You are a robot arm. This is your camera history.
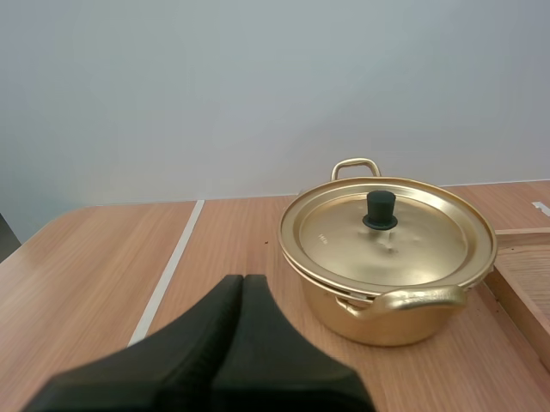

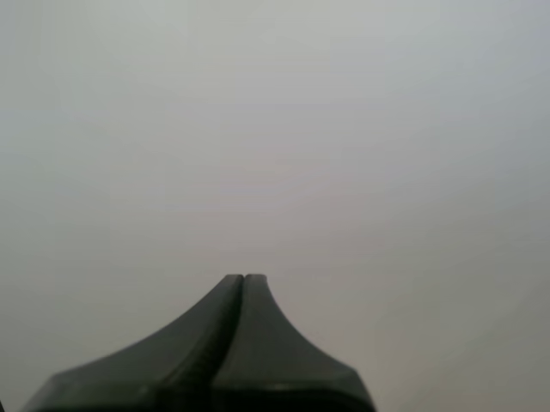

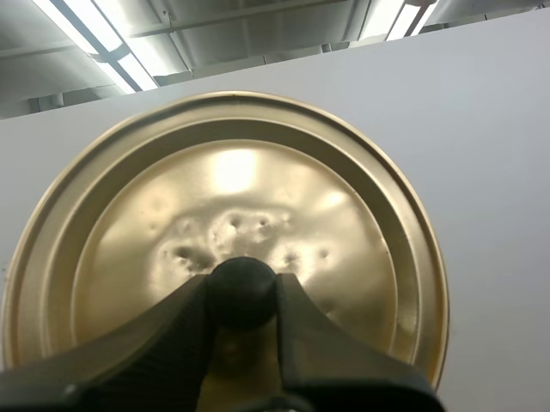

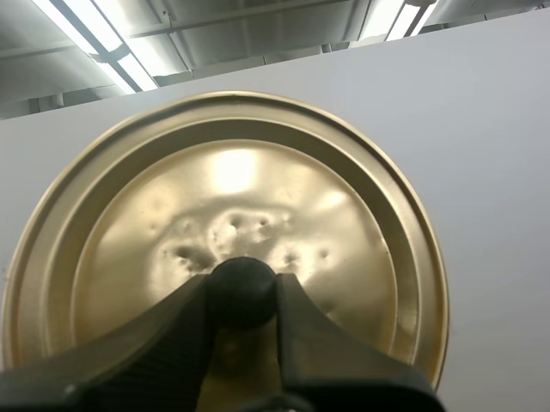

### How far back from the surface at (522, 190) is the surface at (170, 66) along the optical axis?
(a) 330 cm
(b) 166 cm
(b)

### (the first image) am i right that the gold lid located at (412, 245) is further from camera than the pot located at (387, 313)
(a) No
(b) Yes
(b)

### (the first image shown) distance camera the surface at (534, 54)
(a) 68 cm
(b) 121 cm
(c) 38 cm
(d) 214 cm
(c)

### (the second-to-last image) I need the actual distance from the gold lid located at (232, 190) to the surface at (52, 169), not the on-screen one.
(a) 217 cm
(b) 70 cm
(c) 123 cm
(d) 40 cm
(d)

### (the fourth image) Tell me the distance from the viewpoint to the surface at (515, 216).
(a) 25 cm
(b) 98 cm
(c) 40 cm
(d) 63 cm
(c)

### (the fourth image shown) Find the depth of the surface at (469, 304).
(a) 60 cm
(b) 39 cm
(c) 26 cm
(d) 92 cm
(b)

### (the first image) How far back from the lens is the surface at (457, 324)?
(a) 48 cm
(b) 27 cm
(b)

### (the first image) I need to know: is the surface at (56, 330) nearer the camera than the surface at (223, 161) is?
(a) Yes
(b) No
(a)

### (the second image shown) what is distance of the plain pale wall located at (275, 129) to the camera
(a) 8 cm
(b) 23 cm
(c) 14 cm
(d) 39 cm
(d)

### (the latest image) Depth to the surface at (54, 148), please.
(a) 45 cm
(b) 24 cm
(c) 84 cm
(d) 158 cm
(a)

